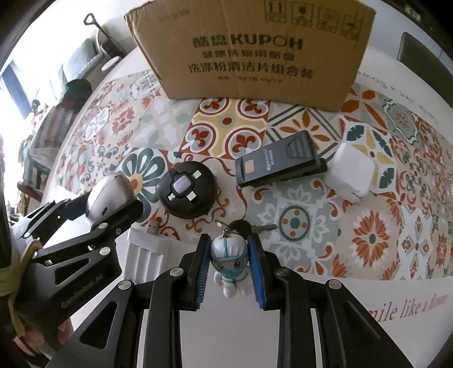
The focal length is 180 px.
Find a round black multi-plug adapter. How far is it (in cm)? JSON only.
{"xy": [186, 192], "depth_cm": 14.4}
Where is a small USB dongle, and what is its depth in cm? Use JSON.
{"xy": [153, 226], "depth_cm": 16.6}
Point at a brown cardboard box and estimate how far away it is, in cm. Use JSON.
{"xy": [251, 51], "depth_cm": 12.0}
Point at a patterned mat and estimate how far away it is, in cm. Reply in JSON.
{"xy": [297, 221], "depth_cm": 14.8}
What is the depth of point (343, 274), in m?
0.127
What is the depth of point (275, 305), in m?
0.062
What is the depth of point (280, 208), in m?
0.155
